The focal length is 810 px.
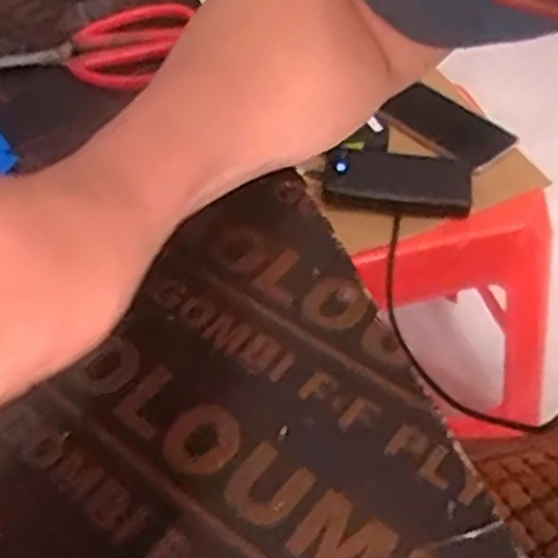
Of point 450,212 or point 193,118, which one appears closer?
point 193,118

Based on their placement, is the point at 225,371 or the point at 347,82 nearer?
the point at 225,371

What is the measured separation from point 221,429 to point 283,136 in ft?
0.44

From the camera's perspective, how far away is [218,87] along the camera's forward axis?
13.21 inches

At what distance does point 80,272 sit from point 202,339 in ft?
0.36

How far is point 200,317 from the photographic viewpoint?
34.6 centimetres

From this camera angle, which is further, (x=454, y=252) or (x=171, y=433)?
(x=454, y=252)

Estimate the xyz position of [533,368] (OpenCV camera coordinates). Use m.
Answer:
(0.311, 0.108, 0.998)

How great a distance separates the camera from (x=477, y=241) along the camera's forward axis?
0.87 metres

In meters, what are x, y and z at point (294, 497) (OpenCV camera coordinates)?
(0.006, 0.076, 0.289)

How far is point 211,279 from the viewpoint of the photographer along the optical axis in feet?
1.19

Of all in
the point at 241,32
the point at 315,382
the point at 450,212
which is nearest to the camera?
the point at 315,382

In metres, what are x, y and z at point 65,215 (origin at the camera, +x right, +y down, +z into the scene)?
(-0.063, -0.019, 0.237)

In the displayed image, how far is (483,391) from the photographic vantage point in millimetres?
1279

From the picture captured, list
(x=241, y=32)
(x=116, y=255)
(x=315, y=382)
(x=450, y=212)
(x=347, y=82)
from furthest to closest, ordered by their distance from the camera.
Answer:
1. (x=450, y=212)
2. (x=347, y=82)
3. (x=241, y=32)
4. (x=315, y=382)
5. (x=116, y=255)

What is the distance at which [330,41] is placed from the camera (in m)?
0.38

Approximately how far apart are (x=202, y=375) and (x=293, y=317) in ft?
0.15

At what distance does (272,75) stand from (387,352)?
0.13m

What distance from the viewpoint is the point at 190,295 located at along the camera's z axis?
0.35 metres

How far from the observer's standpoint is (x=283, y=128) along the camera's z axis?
363mm

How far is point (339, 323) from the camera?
341 millimetres

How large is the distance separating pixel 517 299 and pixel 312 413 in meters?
0.67

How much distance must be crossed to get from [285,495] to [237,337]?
0.240 ft
